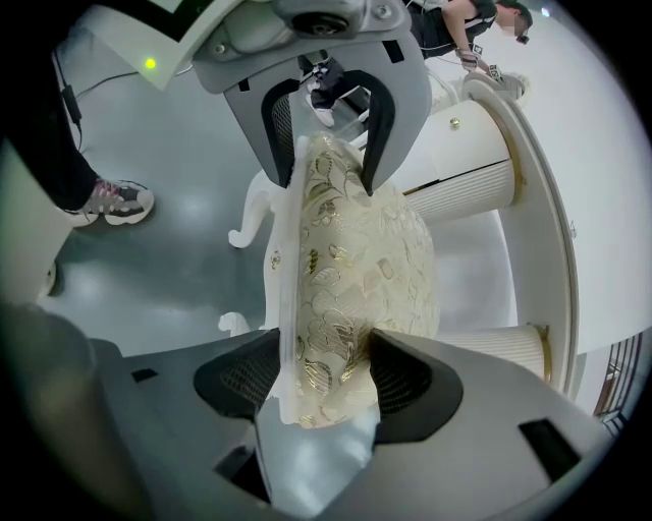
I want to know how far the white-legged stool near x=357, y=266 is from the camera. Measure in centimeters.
9.6 cm
